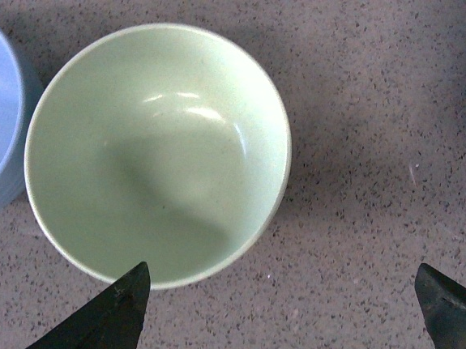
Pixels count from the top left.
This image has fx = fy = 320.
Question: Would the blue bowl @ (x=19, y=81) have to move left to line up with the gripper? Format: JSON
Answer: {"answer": false}

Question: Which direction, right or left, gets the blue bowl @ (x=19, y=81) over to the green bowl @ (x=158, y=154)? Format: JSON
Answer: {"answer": "right"}

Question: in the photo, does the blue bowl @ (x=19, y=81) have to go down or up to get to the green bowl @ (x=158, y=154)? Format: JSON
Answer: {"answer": "down"}

